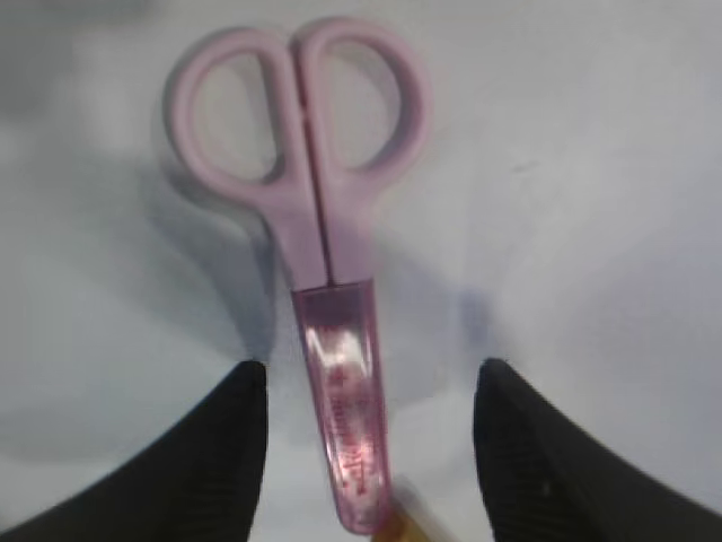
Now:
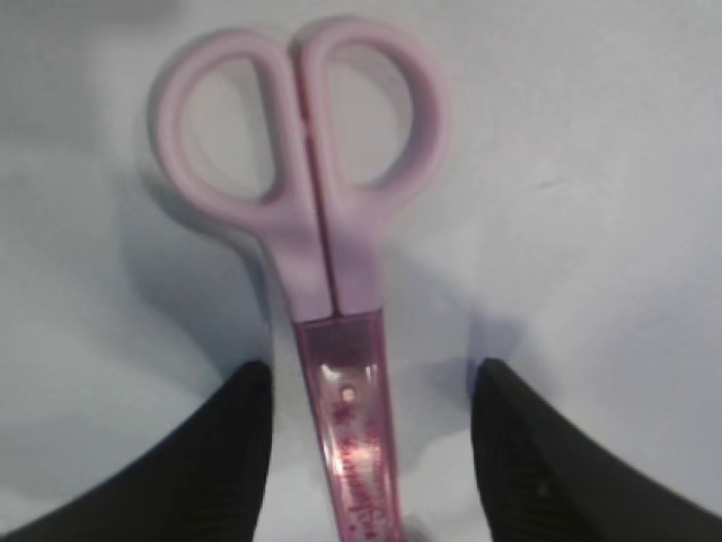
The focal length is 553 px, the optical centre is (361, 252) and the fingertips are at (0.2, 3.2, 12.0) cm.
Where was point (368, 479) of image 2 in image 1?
[360, 438]
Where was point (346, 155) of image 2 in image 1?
[340, 140]
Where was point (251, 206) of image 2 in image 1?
[255, 185]
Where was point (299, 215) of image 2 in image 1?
[298, 193]
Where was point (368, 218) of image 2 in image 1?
[359, 196]
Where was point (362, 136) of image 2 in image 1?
[354, 122]
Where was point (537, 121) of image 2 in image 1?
[513, 111]
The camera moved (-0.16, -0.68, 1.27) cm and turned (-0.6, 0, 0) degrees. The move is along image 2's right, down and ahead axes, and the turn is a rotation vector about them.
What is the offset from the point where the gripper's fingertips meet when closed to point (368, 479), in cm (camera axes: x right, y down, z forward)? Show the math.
Match in image 1: (360, 438)
Lens distortion: small
Corrected for the turn = (360, 438) rotated by (0.6, 0, 0) degrees = (360, 432)
Disparity in y = 432 - 479 = -47 px
Pixels from centre = 432 - 252 = 180 px
Depth = (focal length · move down - pixels from centre · move ahead) / disparity = (553 · (-0.68) - 180 · 1.27) / (-47) = (-376.04 - 228.6) / (-47) = -604.64 / (-47) = 12.9 cm
Right of the camera = (x - centre x) · depth / focal length = (368 - 361) · 12.9 / 553 = 0.2 cm
Down from the camera = (y - centre y) · depth / focal length = (479 - 252) · 12.9 / 553 = 5.3 cm
Offset = (right, down, depth) - fingertips = (0.2, 5.3, 12.9) - (0.2, 3.2, 12.0) = (0.0, 2.1, 0.9) cm
Would the fingertips close on that exact spot? no
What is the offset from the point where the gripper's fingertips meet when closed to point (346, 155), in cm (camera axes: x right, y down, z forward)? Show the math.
Match in image 1: (340, 140)
Lens distortion: small
Corrected for the turn = (340, 140) rotated by (0.6, 0, 0) degrees = (340, 134)
Disparity in y = 134 - 155 = -21 px
Pixels from centre = 134 - 252 = -118 px
Depth = (focal length · move down - pixels from centre · move ahead) / disparity = (553 · (-0.68) - (-118) · 1.27) / (-21) = (-376.04 - (-149.86)) / (-21) = -226.18 / (-21) = 10.8 cm
Right of the camera = (x - centre x) · depth / focal length = (346 - 361) · 10.8 / 553 = -0.3 cm
Down from the camera = (y - centre y) · depth / focal length = (155 - 252) · 10.8 / 553 = -1.9 cm
Offset = (right, down, depth) - fingertips = (-0.3, -1.9, 10.8) - (0.2, 3.2, 12.0) = (-0.5, -5.1, -1.2) cm
Would the fingertips close on that exact spot? no
